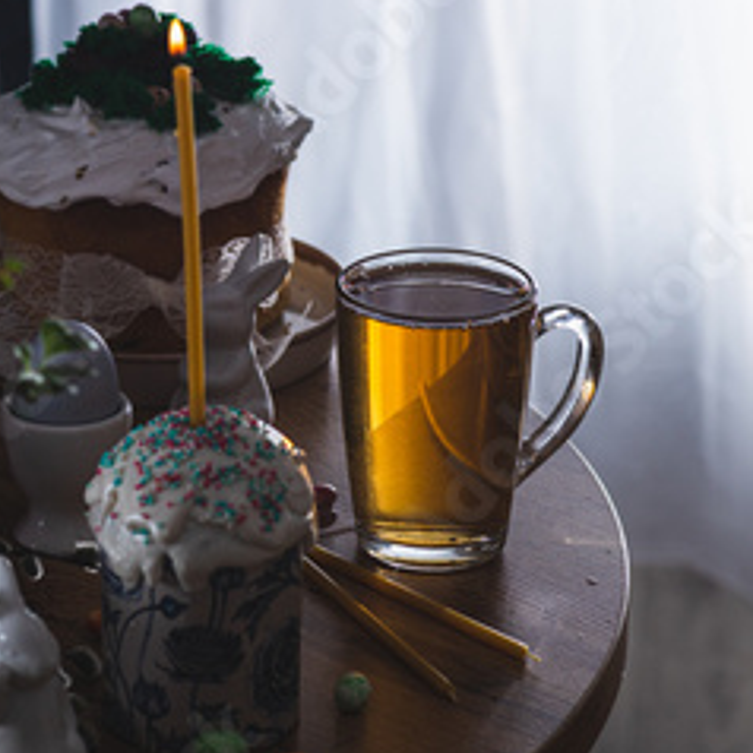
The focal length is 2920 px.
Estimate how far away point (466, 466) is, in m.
1.073
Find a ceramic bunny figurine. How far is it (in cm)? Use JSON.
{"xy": [17, 707], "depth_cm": 92.0}
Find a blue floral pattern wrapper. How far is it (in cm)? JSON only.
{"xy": [204, 656], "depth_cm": 94.8}
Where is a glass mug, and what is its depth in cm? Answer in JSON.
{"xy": [447, 400], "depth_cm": 106.5}
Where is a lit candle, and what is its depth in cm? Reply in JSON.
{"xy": [191, 226], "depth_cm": 93.7}
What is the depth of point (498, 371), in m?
1.065
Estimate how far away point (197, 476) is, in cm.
94.3
